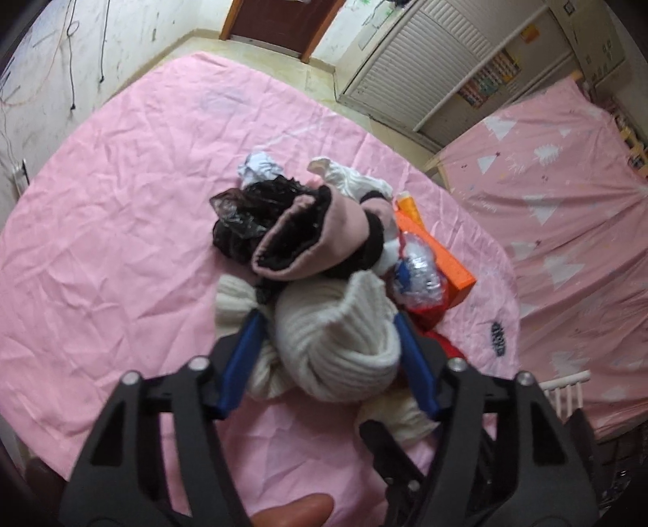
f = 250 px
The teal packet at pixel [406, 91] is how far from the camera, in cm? Teal packet not found.
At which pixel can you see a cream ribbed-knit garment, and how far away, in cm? [336, 337], 9 centimeters
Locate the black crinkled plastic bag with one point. [242, 215]
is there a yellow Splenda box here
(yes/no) No.
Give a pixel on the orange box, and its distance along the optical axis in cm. [446, 260], 16 centimeters
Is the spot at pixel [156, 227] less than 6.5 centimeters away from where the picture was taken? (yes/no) No.
